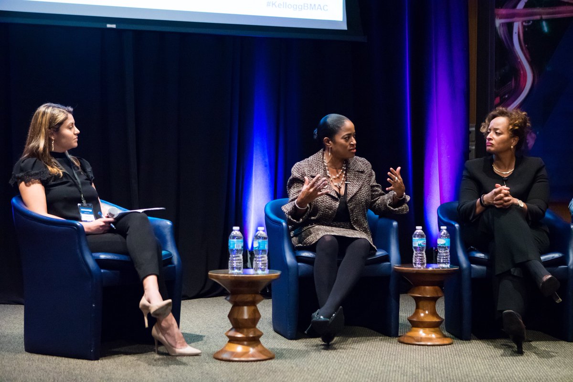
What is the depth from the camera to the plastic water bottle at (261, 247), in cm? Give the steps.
Edges: (260, 226), (260, 273)
True size parallel to the image plane ≈ 21.2 cm
Size in the image = 273 − 226 = 47 px
Focal length ≈ 1300 px
Depth = focal length × true size / size in the image = 1300 × 21.2 / 47 = 586.4 cm
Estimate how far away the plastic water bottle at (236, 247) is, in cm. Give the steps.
Edges: (236, 226), (235, 273)
True size parallel to the image plane ≈ 20.9 cm
Size in the image = √((236 − 235)² + (273 − 226)²) = 47 px
Depth = focal length × true size / size in the image = 1300 × 20.9 / 47 = 578.1 cm
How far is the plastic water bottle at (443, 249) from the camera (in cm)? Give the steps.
Edges: (443, 226), (443, 267)
True size parallel to the image plane ≈ 21.3 cm
Size in the image = 267 − 226 = 41 px
Depth = focal length × true size / size in the image = 1300 × 21.3 / 41 = 675.4 cm
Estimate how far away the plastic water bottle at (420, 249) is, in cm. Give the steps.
Edges: (419, 226), (419, 268)
True size parallel to the image plane ≈ 21.0 cm
Size in the image = 268 − 226 = 42 px
Depth = focal length × true size / size in the image = 1300 × 21.0 / 42 = 650.0 cm
